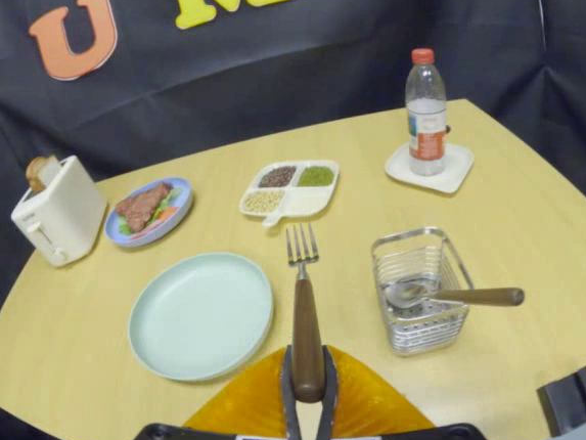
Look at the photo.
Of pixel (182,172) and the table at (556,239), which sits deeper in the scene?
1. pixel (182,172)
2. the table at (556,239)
1
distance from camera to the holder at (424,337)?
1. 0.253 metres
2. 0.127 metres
1
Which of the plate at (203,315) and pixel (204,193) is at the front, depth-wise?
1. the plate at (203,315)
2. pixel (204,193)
1
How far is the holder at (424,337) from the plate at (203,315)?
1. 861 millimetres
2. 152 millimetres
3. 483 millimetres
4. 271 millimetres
4
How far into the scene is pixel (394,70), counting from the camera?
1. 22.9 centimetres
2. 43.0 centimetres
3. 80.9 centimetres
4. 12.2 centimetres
3
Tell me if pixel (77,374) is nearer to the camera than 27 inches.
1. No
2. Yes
2
